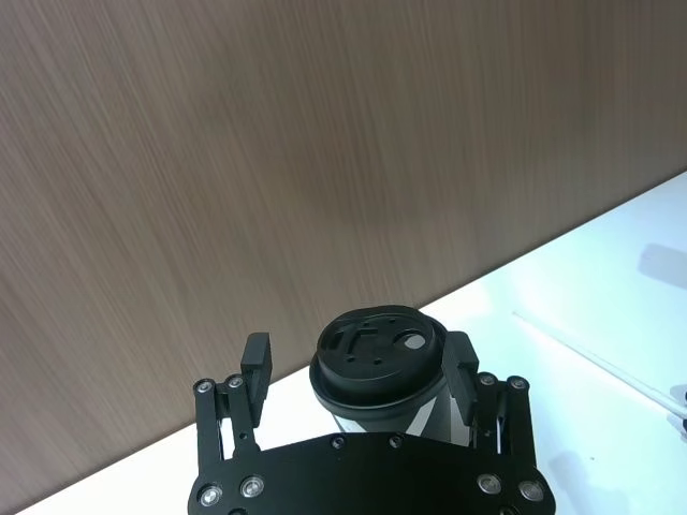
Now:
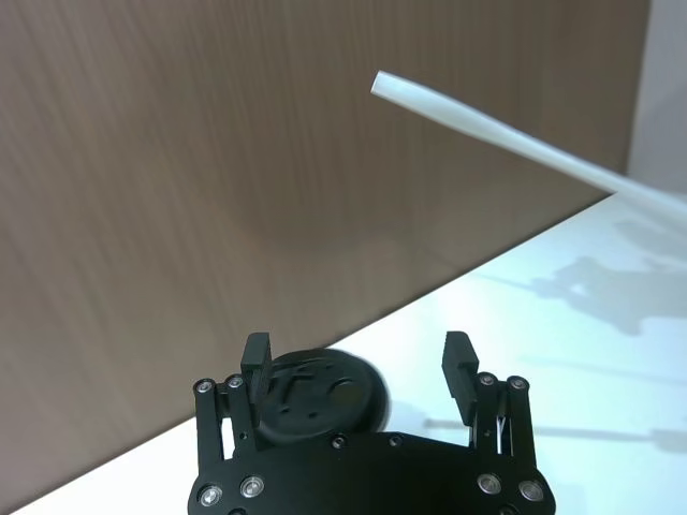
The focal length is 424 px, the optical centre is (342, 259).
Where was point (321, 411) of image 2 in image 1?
[385, 359]
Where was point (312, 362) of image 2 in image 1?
[377, 317]
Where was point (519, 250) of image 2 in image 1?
[596, 221]
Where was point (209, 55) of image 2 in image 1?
[269, 33]
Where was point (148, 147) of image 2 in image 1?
[217, 124]
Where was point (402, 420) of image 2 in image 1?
hidden
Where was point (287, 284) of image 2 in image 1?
[351, 257]
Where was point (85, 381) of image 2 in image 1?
[168, 346]
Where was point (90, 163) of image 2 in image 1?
[167, 142]
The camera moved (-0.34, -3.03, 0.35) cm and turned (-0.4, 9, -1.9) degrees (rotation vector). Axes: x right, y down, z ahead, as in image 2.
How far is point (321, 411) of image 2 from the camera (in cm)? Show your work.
Same point in image 1: (385, 359)
Lens distortion: small
Without the rotation = (385, 359) rotated by (0.4, -9, 1.9) degrees = (315, 356)
Disparity in y = 356 - 411 = -55 px
Pixels from centre = 356 - 259 = 97 px
Depth = (focal length × move down - pixels from centre × move ahead) / disparity = (424 × (-3.03) - 97 × 0.35) / (-55) = (-1284.72 - 33.95) / (-55) = -1318.67 / (-55) = 24.0 cm
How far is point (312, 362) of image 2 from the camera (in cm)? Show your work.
Same point in image 1: (377, 317)
Lens distortion: small
Without the rotation = (377, 317) rotated by (0.4, -9, 1.9) degrees = (308, 314)
Disparity in y = 314 - 362 = -48 px
Pixels from centre = 314 - 259 = 55 px
Depth = (focal length × move down - pixels from centre × move ahead) / disparity = (424 × (-3.03) - 55 × 0.35) / (-48) = (-1284.72 - 19.25) / (-48) = -1303.97 / (-48) = 27.2 cm
